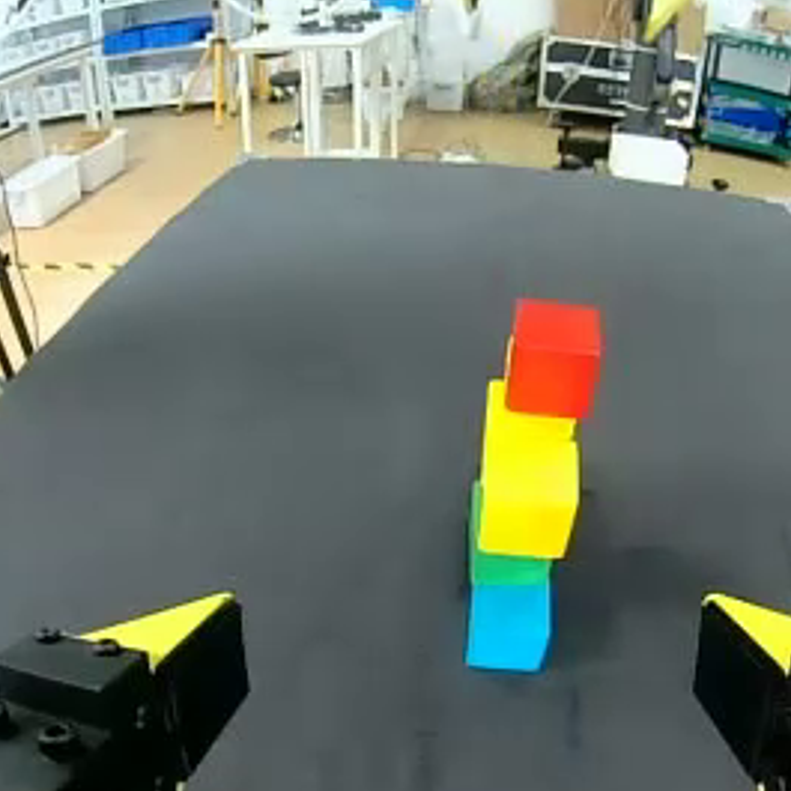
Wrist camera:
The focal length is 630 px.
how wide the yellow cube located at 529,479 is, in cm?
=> 3.1cm
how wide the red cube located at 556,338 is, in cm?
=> 3.0cm
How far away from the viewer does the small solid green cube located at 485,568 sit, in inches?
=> 9.0in
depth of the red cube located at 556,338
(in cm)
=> 21.6cm
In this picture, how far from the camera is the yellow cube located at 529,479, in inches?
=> 8.0in
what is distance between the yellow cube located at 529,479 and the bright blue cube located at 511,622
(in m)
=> 0.062m
